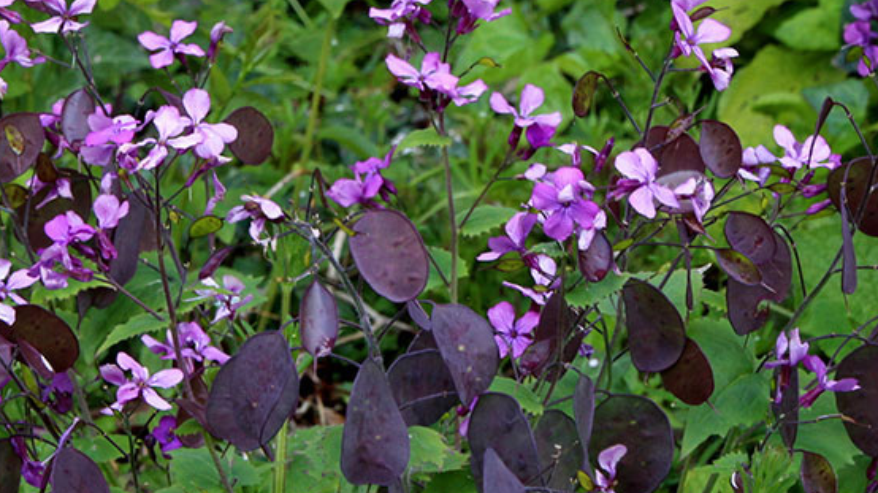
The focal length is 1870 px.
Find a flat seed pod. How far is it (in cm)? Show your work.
Location: (373, 430)
Endpoints: (370, 359), (376, 484)
Size in the image = sqrt((376 - 370)^2 + (484 - 359)^2) = 125 px
True size: about 4.0 cm
Depth = focal length * true size / size in the image = 1870 * 4.0 / 125 = 59.8 cm
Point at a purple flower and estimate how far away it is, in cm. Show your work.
Location: (138, 382)
Endpoints: (99, 371), (171, 387)
Size in the image = sqrt((171 - 99)^2 + (387 - 371)^2) = 74 px
True size: about 2.6 cm
Depth = focal length * true size / size in the image = 1870 * 2.6 / 74 = 65.7 cm
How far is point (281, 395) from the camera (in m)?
0.614
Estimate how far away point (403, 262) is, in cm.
62.3
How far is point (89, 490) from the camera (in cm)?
63.0
